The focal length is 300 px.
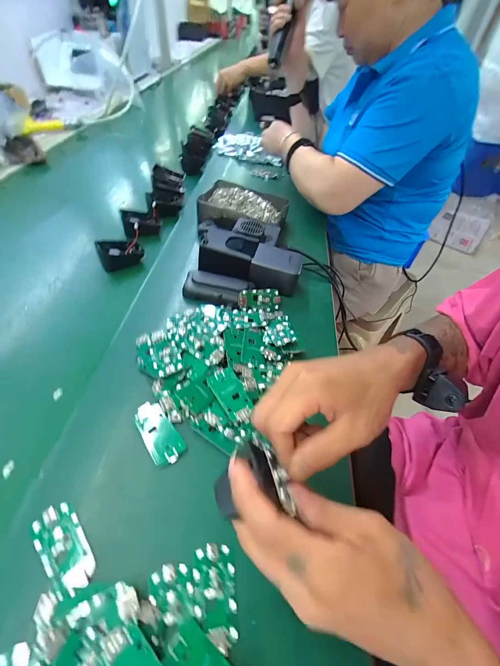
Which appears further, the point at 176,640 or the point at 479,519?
the point at 479,519

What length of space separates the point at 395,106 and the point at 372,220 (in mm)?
208

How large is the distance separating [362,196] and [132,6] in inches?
49.81

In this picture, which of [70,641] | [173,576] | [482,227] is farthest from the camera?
[482,227]

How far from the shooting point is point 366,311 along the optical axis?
80.7cm

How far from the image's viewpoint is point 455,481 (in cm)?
34.7

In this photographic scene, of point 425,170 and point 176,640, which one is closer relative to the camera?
point 176,640

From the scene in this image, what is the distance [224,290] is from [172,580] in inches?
12.72

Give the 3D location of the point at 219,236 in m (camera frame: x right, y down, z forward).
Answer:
(-0.047, -0.152, 0.466)

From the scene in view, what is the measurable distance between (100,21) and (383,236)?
55.16 inches

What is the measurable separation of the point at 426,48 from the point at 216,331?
627mm

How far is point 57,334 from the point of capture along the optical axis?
3.036 feet

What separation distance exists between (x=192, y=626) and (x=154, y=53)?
2012 millimetres

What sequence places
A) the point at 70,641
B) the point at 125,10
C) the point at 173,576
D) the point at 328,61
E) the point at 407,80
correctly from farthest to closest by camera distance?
the point at 328,61 → the point at 125,10 → the point at 407,80 → the point at 173,576 → the point at 70,641

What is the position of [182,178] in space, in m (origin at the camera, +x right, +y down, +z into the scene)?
(-0.155, -0.357, 0.685)

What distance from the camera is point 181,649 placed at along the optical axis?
0.21 metres

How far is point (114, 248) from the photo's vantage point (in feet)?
1.57

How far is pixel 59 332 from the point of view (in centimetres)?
92.1

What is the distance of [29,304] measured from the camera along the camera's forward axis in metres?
0.85

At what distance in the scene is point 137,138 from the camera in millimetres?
1027

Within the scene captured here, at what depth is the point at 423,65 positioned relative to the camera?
502 mm

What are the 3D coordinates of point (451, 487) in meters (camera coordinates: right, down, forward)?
(0.234, 0.179, 0.346)

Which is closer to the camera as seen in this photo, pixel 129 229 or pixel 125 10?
pixel 129 229
